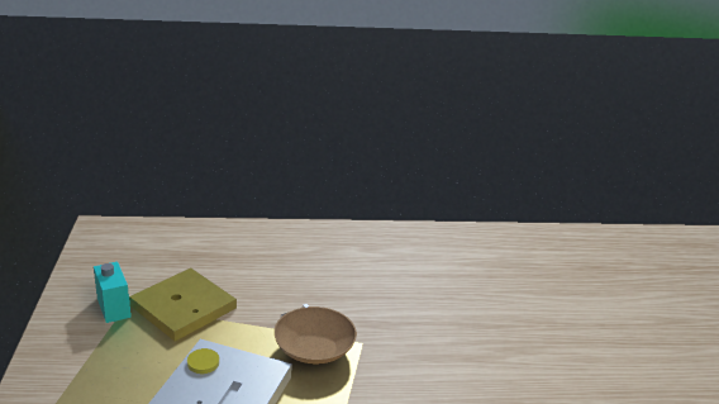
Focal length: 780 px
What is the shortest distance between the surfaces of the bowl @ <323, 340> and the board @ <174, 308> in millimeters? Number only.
93
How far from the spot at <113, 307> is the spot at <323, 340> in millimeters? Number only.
304
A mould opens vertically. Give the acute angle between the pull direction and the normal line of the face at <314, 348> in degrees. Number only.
0
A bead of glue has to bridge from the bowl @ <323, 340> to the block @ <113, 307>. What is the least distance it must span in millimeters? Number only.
218
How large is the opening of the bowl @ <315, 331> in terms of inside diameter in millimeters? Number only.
110
